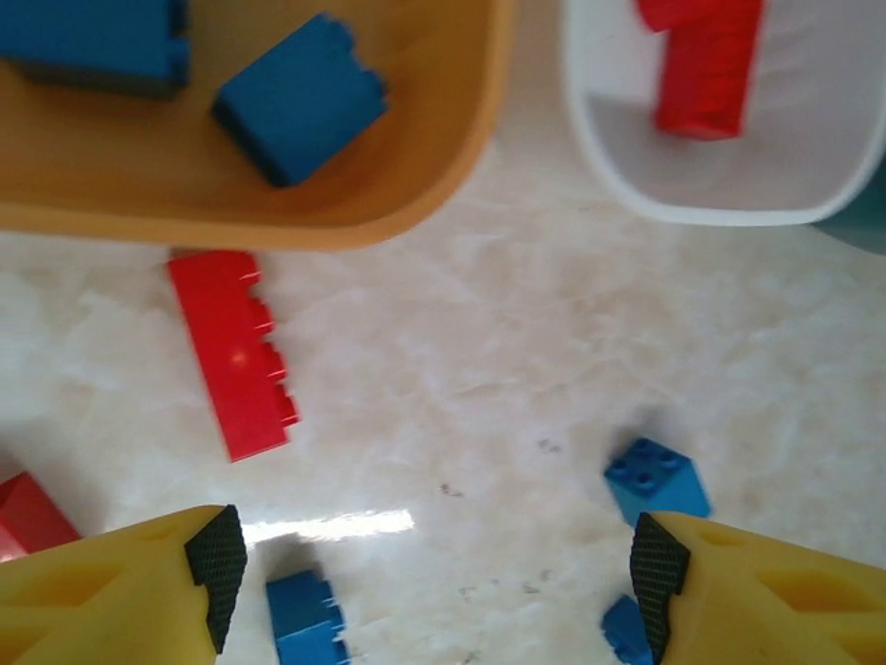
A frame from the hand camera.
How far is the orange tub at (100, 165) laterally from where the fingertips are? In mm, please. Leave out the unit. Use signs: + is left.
+101
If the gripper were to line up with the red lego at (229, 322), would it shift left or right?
left
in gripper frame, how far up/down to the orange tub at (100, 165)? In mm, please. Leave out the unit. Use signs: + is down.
-47
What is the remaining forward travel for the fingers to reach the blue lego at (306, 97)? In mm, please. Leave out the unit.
97
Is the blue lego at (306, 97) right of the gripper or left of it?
left
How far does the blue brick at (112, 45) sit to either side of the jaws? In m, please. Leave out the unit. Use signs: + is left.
+0.080
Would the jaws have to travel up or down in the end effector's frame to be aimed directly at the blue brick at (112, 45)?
up
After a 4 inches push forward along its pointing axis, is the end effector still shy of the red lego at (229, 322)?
no
